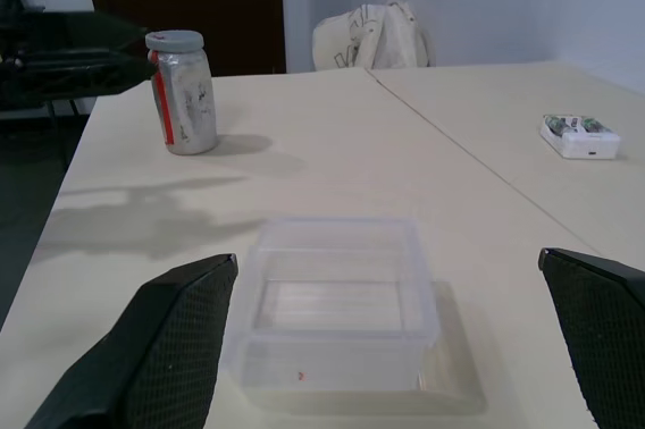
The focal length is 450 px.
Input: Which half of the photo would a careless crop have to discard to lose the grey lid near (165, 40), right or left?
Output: left
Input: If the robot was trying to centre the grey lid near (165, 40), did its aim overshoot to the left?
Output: no
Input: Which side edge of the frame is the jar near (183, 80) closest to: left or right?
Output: left
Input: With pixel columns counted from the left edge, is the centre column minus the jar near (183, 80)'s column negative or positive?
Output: positive
